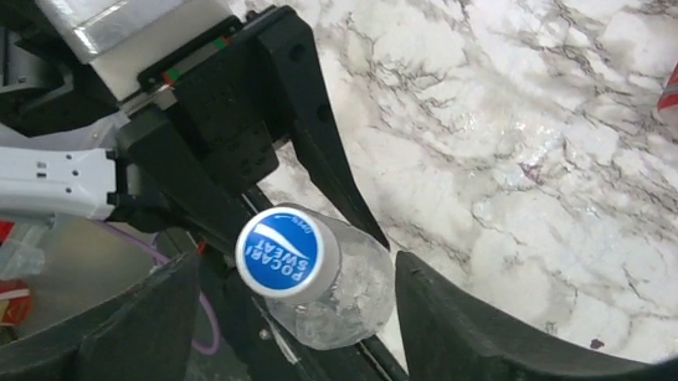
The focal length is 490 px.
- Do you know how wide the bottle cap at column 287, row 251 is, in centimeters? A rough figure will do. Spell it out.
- three centimetres
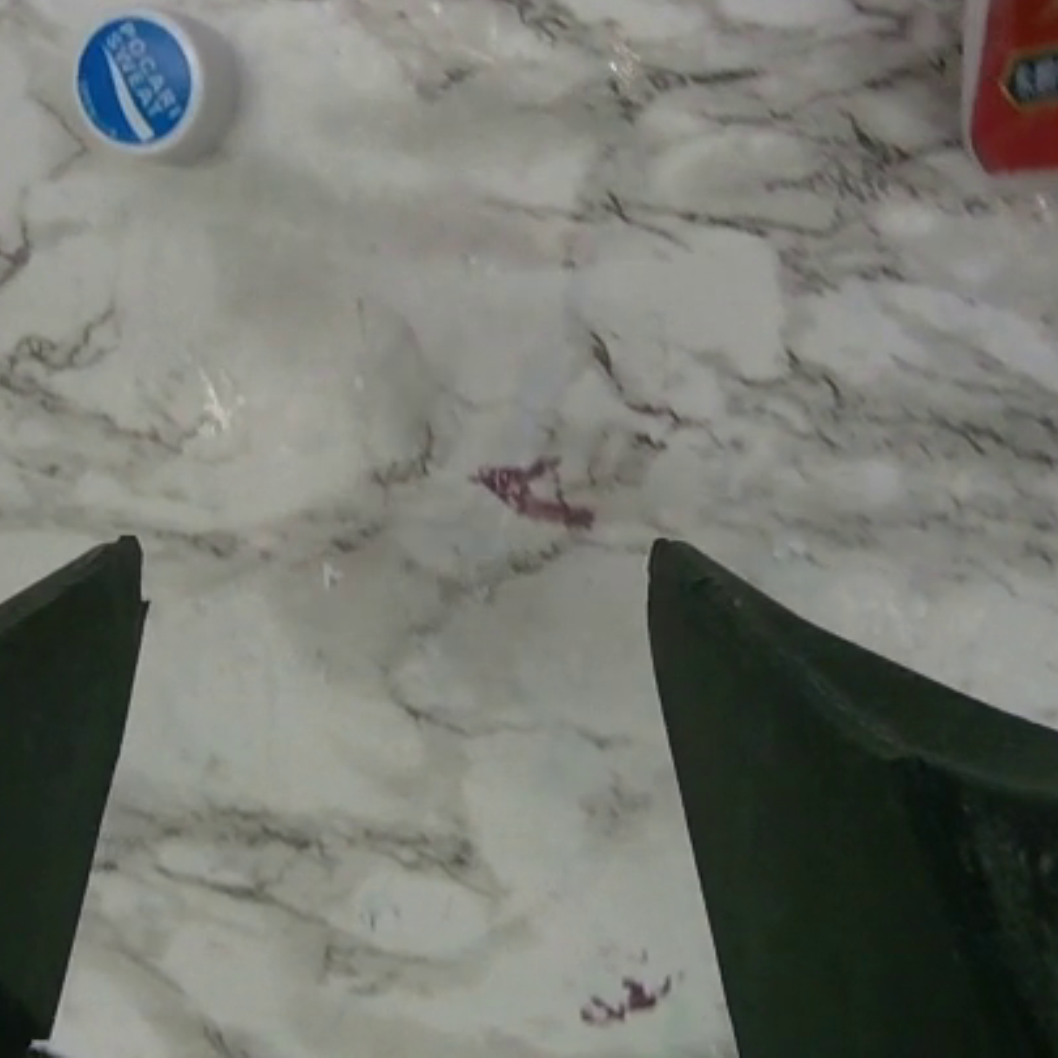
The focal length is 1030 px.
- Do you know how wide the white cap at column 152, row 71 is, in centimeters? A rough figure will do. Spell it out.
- three centimetres
